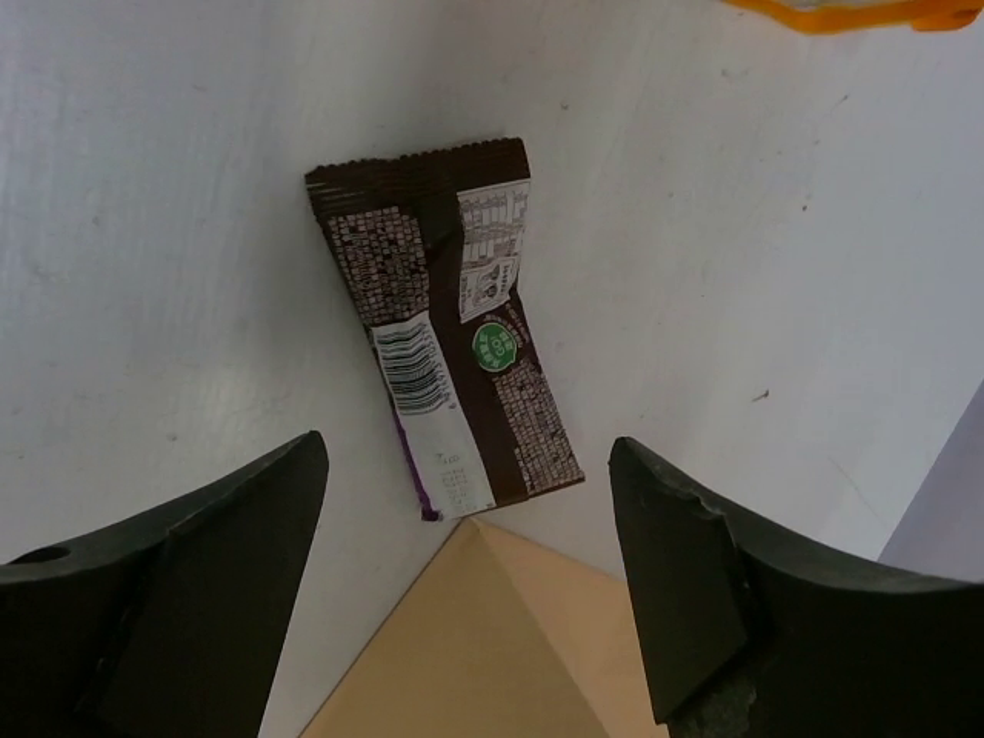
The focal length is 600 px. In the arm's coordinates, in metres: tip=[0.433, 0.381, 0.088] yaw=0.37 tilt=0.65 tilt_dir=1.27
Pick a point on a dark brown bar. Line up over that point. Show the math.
Dark brown bar: pixel (454, 354)
Spot straight below the gripper: (415, 385)
Offset right in the image: about 0.014 m
Offset up in the image: about 0.008 m
Image right, in the arm's axes = (cos(yaw), sin(yaw)) = (cos(0.37), sin(0.37)) = (0.932, 0.362)
Image up, in the arm's axes = (-sin(yaw), cos(yaw)) = (-0.362, 0.932)
Move = offset right * image right + offset up * image up = 0.014 * (0.932, 0.362) + 0.008 * (-0.362, 0.932) = (0.010, 0.013) m
Target = tip + move = (0.433, 0.381) + (0.010, 0.013) = (0.443, 0.394) m
Distance to move = sqrt(0.010^2 + 0.013^2) = 0.016 m
Lined up already (within 0.02 m)? 0.016 < 0.02, so yes
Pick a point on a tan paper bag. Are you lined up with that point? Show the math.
Tan paper bag: pixel (492, 648)
Spot straight below the gripper: (415, 385)
Offset right in the image: about 0.013 m
Offset up in the image: about -0.083 m
Image right, in the arm's axes = (cos(yaw), sin(yaw)) = (cos(0.37), sin(0.37)) = (0.932, 0.362)
Image up, in the arm's axes = (-sin(yaw), cos(yaw)) = (-0.362, 0.932)
Move = offset right * image right + offset up * image up = 0.013 * (0.932, 0.362) + (-0.083) * (-0.362, 0.932) = (0.042, -0.073) m
Target = tip + move = (0.433, 0.381) + (0.042, -0.073) = (0.475, 0.308) m
Distance to move = sqrt(0.042^2 + (-0.073)^2) = 0.084 m
Lined up (within 0.02 m)? 0.084 >= 0.02, so no
